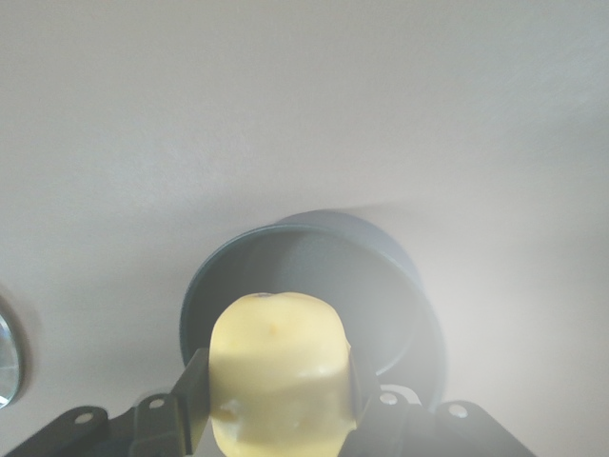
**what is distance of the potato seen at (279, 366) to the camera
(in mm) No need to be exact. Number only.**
134

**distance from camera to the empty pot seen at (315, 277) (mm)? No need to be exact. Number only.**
303

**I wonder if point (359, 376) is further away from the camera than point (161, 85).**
No

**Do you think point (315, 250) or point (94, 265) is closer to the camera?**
point (315, 250)

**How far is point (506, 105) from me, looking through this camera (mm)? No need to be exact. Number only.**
247

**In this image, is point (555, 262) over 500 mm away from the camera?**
No

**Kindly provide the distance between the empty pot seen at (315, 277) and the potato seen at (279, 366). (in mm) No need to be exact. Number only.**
170

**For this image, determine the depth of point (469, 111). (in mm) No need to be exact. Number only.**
253

